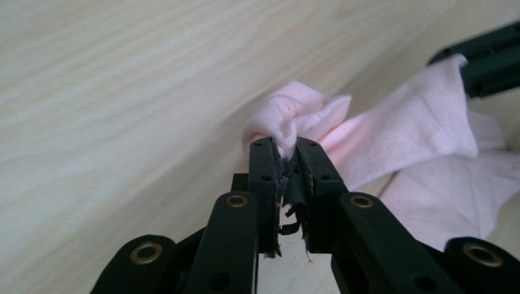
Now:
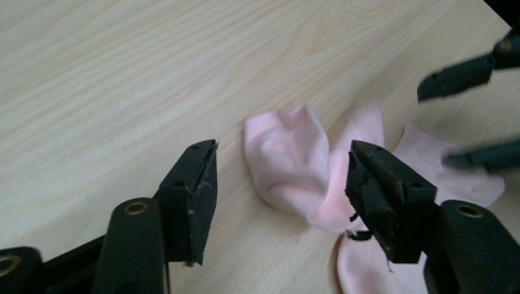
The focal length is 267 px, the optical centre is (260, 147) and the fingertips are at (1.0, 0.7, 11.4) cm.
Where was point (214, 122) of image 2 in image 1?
[233, 82]
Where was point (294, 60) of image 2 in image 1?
[320, 23]
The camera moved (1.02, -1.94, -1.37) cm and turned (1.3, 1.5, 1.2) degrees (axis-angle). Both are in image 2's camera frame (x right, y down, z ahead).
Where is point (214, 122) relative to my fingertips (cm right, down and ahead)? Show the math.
Same point in image 1: (233, 82)
Lens distortion: small
Without the rotation = (233, 82) rotated by (-1.3, -1.5, -1.2) degrees = (225, 89)
Disparity in y = 89 - 122 = -33 px
Pixels from centre = 89 - 147 = -58 px
Depth = (focal length * move down - pixels from centre * move ahead) / disparity = (267 * (-1.94) - (-58) * (-1.37)) / (-33) = (-517.98 - 79.46) / (-33) = -597.44 / (-33) = 18.1 cm
Right of the camera = (x - centre x) * depth / focal length = (214 - 260) * 18.1 / 267 = -3.1 cm
Down from the camera = (y - centre y) * depth / focal length = (122 - 147) * 18.1 / 267 = -1.7 cm
Offset = (right, down, depth) - fingertips = (-3.1, -1.7, 18.1) - (1.0, 0.7, 11.4) = (-4.1, -2.4, 6.7) cm
Between the fingers? no
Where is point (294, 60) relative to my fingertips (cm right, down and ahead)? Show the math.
Same point in image 1: (320, 23)
Lens distortion: small
Without the rotation = (320, 23) rotated by (-1.3, -1.5, -1.2) degrees = (310, 30)
Disparity in y = 30 - 60 = -30 px
Pixels from centre = 30 - 147 = -117 px
Depth = (focal length * move down - pixels from centre * move ahead) / disparity = (267 * (-1.94) - (-117) * (-1.37)) / (-30) = (-517.98 - 160.29) / (-30) = -678.27 / (-30) = 22.6 cm
Right of the camera = (x - centre x) * depth / focal length = (294 - 260) * 22.6 / 267 = 2.9 cm
Down from the camera = (y - centre y) * depth / focal length = (60 - 147) * 22.6 / 267 = -7.4 cm
Offset = (right, down, depth) - fingertips = (2.9, -7.4, 22.6) - (1.0, 0.7, 11.4) = (1.9, -8.1, 11.2) cm
Between the fingers? no
